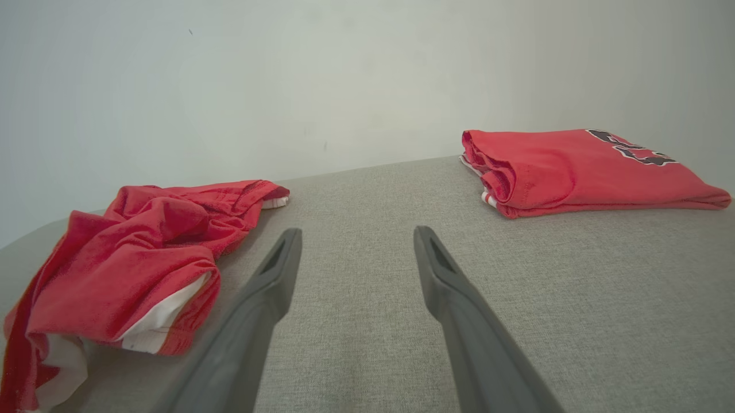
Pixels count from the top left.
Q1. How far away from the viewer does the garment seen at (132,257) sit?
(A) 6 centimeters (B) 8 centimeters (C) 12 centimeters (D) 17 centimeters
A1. D

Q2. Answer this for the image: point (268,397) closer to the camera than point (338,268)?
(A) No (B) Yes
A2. B

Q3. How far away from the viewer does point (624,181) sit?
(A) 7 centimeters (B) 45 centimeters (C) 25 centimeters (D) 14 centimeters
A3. C

